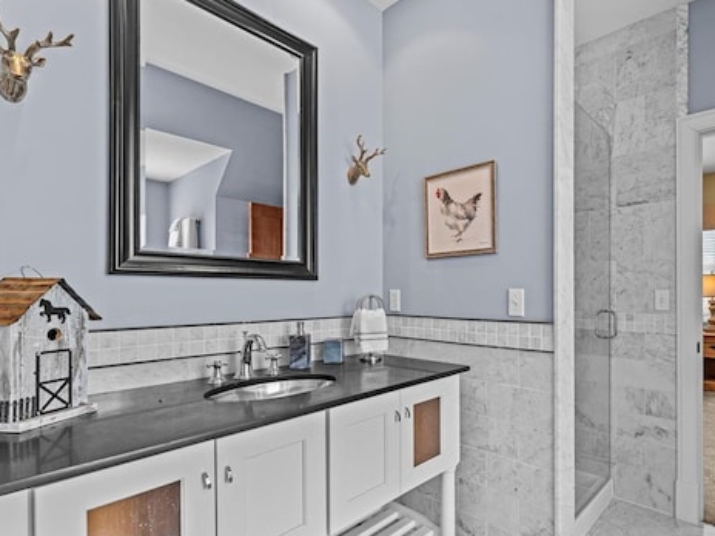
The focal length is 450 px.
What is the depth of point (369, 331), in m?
2.11
